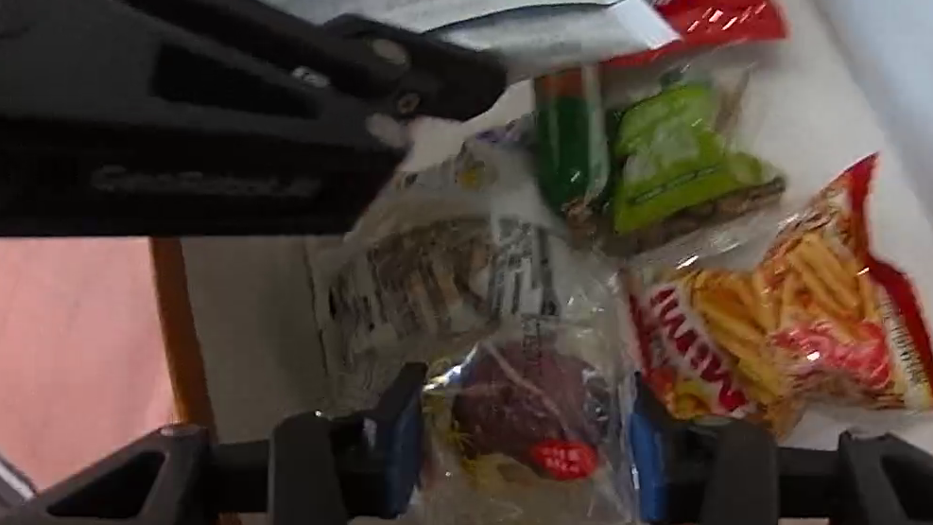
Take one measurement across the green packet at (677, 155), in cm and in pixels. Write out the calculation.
Actual size ≈ 4.3 cm
Edges: (655, 94), (703, 226)
Apparent size = √((703 − 655)² + (226 − 94)²) = 140 px
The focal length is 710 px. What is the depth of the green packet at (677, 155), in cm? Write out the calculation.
Depth = focal length × actual size ÷ apparent size = 710 × 4.3 ÷ 140 = 21.8 cm
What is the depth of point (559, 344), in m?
0.14
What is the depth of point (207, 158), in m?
0.09
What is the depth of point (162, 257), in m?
0.14
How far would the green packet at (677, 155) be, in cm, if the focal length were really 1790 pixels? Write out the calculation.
Depth = focal length × actual size ÷ apparent size = 1790 × 4.3 ÷ 140 = 55.0 cm
